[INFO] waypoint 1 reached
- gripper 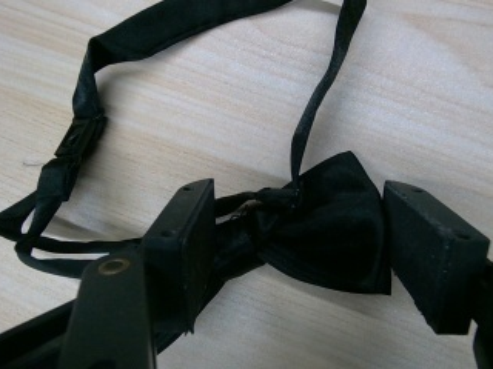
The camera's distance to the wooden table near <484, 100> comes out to 10.7 centimeters.
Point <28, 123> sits 14.4 centimeters from the camera.
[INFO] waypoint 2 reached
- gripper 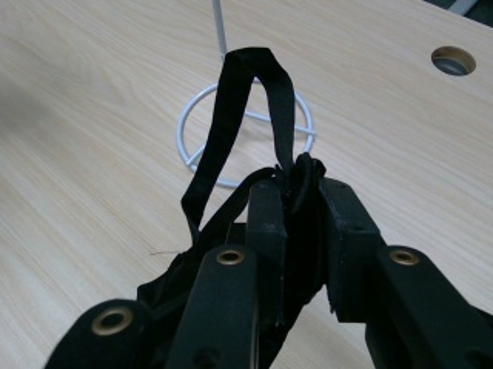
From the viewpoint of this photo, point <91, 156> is 33.7 centimeters away.
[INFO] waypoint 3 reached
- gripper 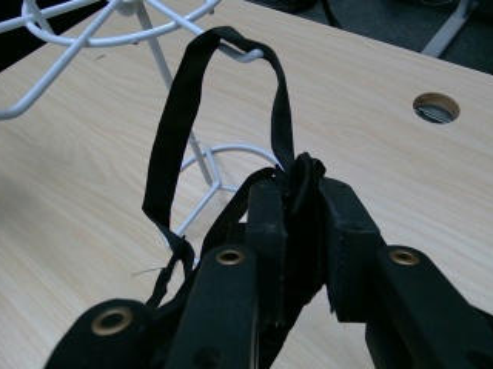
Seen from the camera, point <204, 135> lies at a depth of 38.5 centimeters.
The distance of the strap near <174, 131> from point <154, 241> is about 21.6 centimeters.
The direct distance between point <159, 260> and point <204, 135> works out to 14.9 centimeters.
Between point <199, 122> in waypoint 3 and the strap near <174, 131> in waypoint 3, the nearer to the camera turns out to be the strap near <174, 131> in waypoint 3.
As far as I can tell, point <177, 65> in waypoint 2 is 38.9 centimeters from the camera.
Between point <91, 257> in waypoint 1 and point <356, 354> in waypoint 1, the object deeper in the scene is point <91, 257> in waypoint 1.
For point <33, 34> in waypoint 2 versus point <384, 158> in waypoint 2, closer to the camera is point <384, 158> in waypoint 2.
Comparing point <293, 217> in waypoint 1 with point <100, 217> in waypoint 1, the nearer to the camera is point <293, 217> in waypoint 1.
